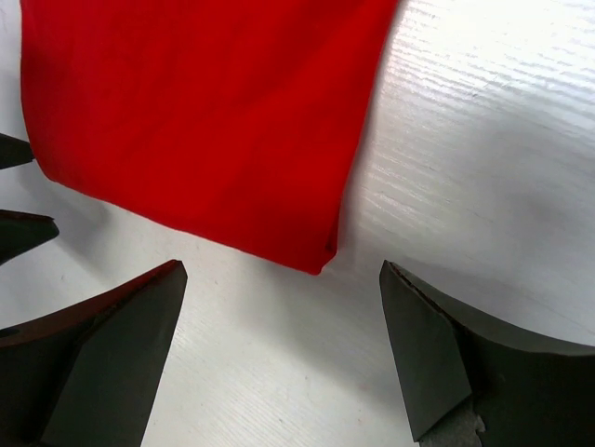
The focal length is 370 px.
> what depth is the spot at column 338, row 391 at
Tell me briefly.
Estimated at 19 cm.
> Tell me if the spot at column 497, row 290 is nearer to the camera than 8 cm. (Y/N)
N
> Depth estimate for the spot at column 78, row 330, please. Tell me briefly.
Looks like 8 cm.
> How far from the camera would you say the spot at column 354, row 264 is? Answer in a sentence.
The spot at column 354, row 264 sits about 17 cm away.
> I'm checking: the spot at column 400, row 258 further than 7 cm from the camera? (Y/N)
Y
